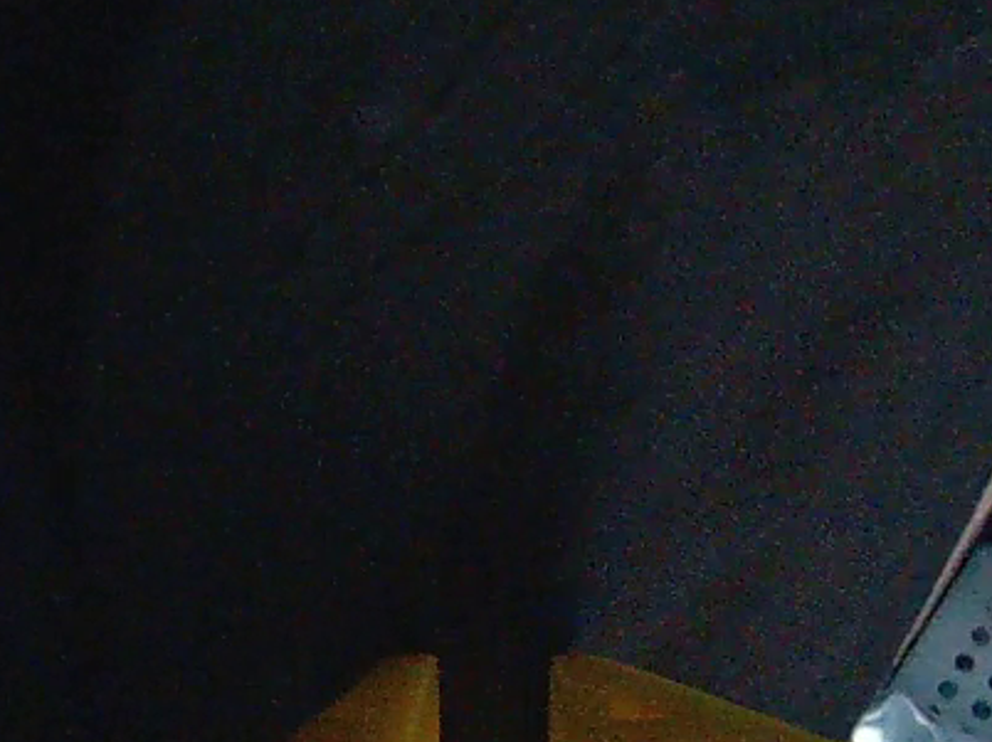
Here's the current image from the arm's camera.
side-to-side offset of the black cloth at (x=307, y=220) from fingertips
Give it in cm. Left by 1.2 cm.
